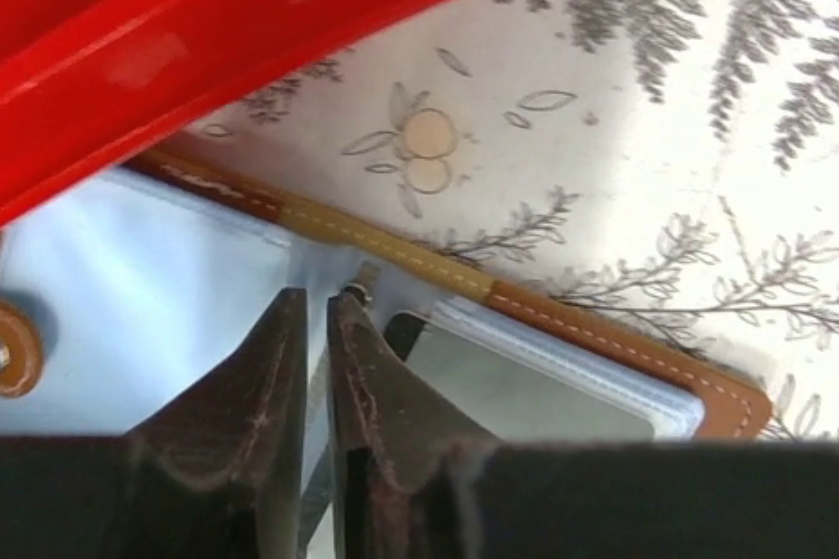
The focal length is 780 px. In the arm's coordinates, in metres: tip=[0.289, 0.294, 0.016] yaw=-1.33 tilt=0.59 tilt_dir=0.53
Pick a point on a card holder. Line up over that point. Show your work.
Card holder: at (112, 296)
Going straight down, the gripper lands at: (319, 302)
Gap right in the image ≈ -0.042 m
Gap up in the image ≈ -0.001 m
Image right, in the arm's axes = (cos(yaw), sin(yaw)) = (cos(-1.33), sin(-1.33)) = (0.238, -0.971)
Image up, in the arm's axes = (-sin(yaw), cos(yaw)) = (0.971, 0.238)
Move = gap right · image right + gap up · image up = -0.042 · (0.238, -0.971) + (-0.001) · (0.971, 0.238) = (-0.011, 0.041) m
Target = tip + move = (0.289, 0.294) + (-0.011, 0.041) = (0.278, 0.335) m
Distance to move = √((-0.011)² + 0.041²) = 0.042 m
Lined up already (within 0.02 m)? 0.042 ≥ 0.02, so no
